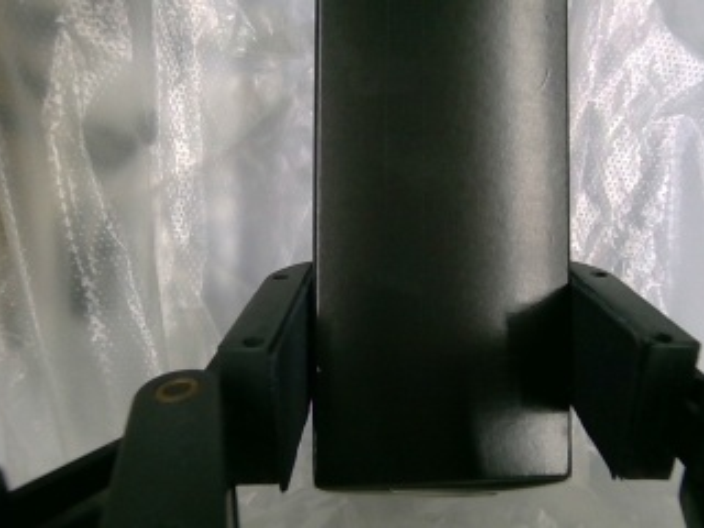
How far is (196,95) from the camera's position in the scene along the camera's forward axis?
12.9cm

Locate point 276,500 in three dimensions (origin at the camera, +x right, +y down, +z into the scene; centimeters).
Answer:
(-2.1, 6.5, 13.3)

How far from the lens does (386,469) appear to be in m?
0.082

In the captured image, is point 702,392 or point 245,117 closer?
point 702,392

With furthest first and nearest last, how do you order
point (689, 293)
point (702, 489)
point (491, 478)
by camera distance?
point (689, 293) → point (491, 478) → point (702, 489)

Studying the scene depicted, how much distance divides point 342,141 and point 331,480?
0.060 meters

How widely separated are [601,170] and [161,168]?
0.116 m

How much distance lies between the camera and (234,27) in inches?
5.25

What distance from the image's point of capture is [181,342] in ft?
0.440

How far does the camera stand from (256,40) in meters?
0.136

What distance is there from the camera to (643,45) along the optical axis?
11.8cm

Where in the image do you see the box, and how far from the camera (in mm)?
(441,221), 85 mm

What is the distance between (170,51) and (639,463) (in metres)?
0.136

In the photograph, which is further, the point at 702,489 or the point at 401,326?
the point at 401,326

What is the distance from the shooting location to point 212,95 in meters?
0.131

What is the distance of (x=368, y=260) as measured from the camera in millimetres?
86

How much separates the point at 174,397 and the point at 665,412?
0.069 m

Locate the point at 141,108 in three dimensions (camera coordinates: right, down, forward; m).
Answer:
(-0.052, -0.039, 0.124)
